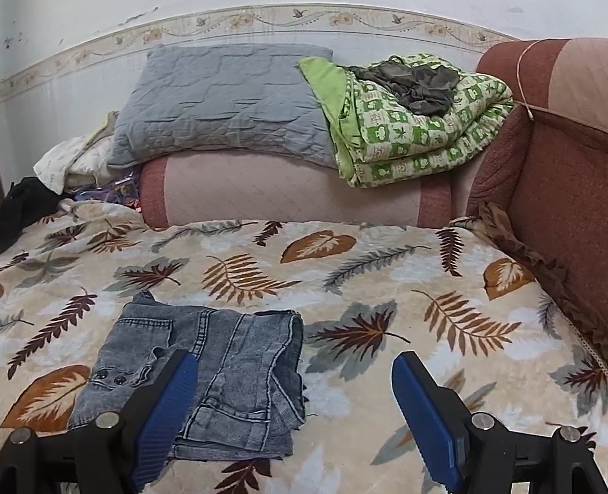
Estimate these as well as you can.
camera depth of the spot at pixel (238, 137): 72.1cm.
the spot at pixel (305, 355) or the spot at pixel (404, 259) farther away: The spot at pixel (404, 259).
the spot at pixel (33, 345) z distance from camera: 36.4cm.
